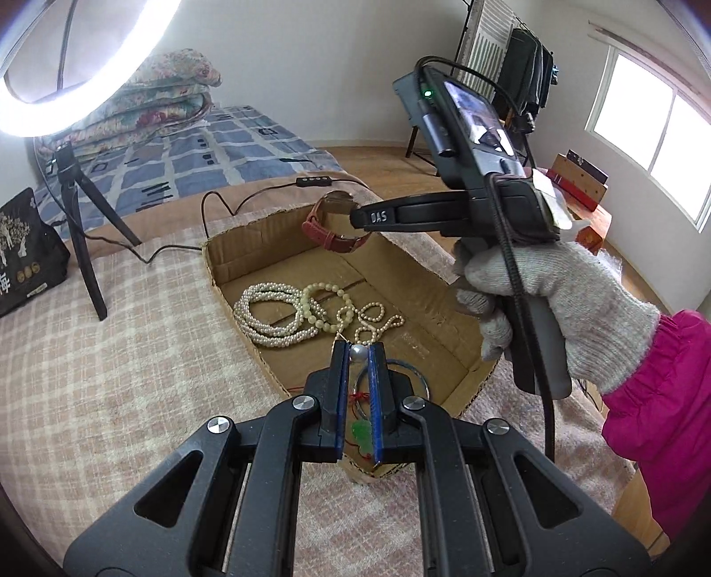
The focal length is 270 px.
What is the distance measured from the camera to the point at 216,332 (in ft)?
0.780

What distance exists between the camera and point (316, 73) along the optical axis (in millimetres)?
1234

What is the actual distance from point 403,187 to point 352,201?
4.007 ft

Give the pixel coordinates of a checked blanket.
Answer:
[111,377]

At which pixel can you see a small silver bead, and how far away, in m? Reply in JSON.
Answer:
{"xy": [358, 353], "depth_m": 0.117}

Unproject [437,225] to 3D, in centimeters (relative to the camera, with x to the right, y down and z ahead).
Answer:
(4.1, -2.8, 13.4)

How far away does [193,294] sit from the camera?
0.263m

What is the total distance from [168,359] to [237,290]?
0.106 meters

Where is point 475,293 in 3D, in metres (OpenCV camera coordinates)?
(0.071, 0.008, 0.152)

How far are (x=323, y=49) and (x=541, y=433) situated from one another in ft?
5.838

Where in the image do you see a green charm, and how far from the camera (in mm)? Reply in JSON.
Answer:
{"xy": [362, 433], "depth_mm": 188}

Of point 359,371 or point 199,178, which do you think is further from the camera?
point 199,178

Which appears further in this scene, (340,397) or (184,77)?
(184,77)

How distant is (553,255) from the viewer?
0.103 meters

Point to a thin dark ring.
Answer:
(416, 382)

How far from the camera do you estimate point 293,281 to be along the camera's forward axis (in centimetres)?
29.8

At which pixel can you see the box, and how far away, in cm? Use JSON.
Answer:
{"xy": [427, 306], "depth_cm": 27.4}

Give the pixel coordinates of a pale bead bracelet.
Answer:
(327, 306)

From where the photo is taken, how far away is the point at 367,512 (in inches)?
5.88

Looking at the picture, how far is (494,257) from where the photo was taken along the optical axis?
12.9cm

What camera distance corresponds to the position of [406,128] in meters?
1.868

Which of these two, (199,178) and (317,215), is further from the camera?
(199,178)

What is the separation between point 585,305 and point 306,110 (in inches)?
67.04
